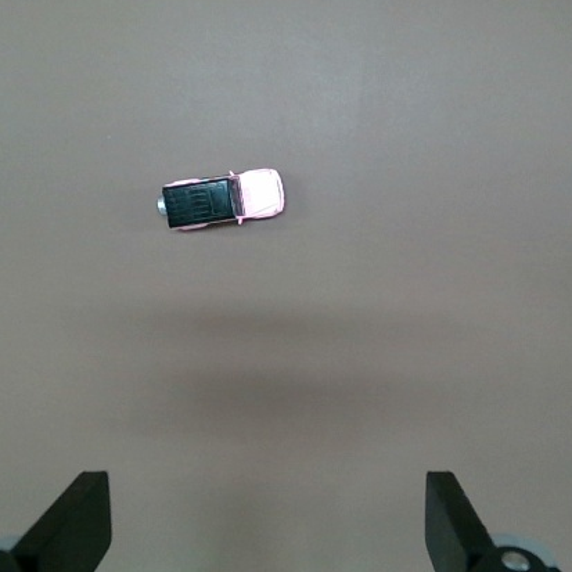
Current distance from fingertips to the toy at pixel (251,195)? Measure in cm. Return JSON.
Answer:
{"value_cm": 43.7}
